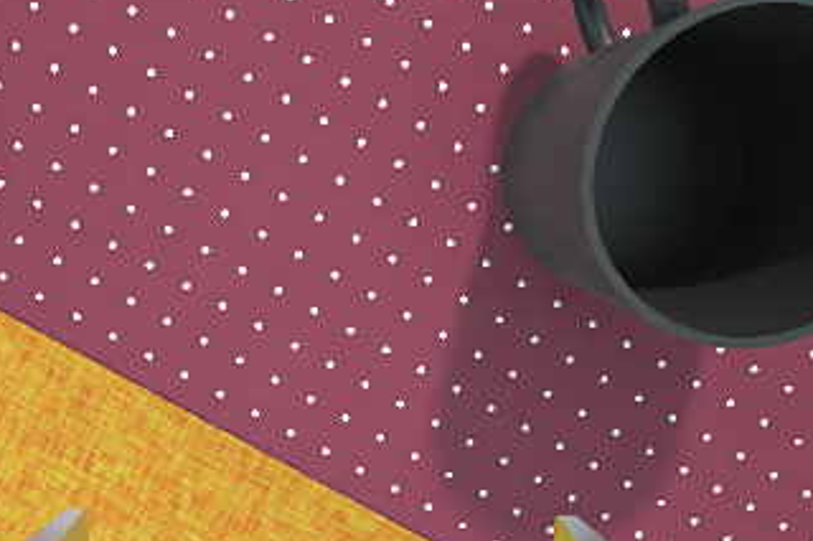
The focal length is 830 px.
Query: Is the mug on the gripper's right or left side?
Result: right
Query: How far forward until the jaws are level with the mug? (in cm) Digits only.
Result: 16.2
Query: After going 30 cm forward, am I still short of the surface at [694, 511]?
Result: No
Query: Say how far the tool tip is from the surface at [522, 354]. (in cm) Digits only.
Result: 18.5
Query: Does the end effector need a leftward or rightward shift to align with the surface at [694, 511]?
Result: right
